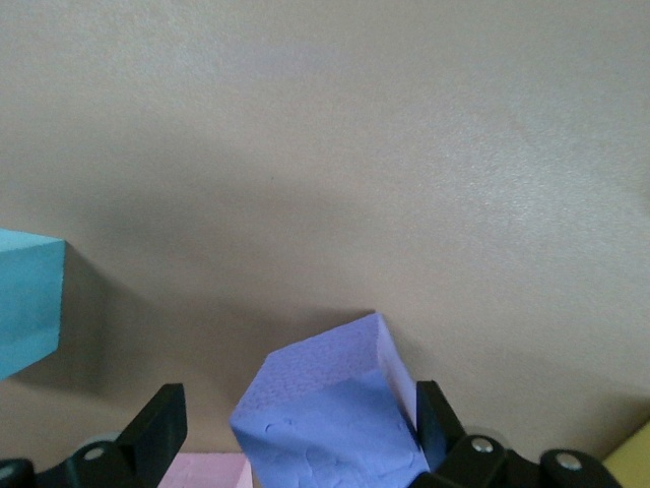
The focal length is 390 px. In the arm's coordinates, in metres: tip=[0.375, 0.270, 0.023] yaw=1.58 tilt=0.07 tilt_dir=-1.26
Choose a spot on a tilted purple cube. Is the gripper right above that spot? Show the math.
Tilted purple cube: at (335, 417)
Where the gripper would land: (301, 388)
Gap right in the image ≈ 0.016 m
Gap up in the image ≈ 0.008 m, ignoring height (the point only appears below the landing spot because of the viewpoint)
Image right, in the arm's axes = (cos(yaw), sin(yaw)) = (cos(1.58), sin(1.58)) = (-0.009, 1.000)
Image up, in the arm's axes = (-sin(yaw), cos(yaw)) = (-1.000, -0.009)
Move = gap right × image right + gap up × image up = 0.016 × (-0.009, 1.000) + 0.008 × (-1.000, -0.009) = (-0.008, 0.016) m
Goal = tip + move = (0.375, 0.270) + (-0.008, 0.016) = (0.367, 0.286) m
Distance to move = √((-0.008)² + 0.016²) = 0.018 m
Lined up (within 0.02 m)? 0.018 < 0.02, so yes
